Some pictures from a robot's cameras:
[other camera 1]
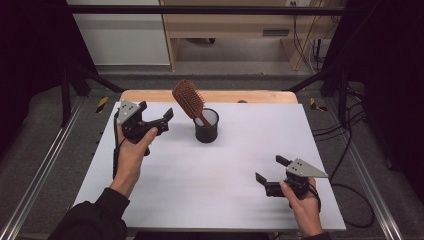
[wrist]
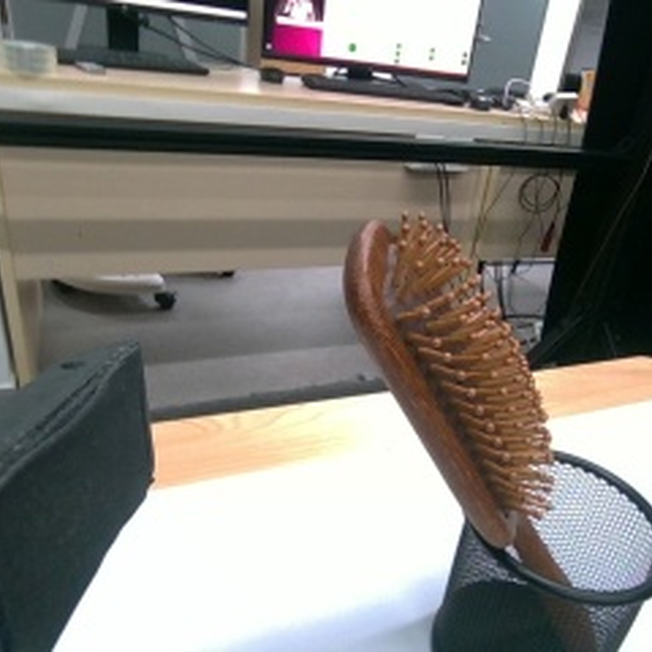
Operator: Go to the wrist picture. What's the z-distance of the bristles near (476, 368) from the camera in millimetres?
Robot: 197 millimetres.
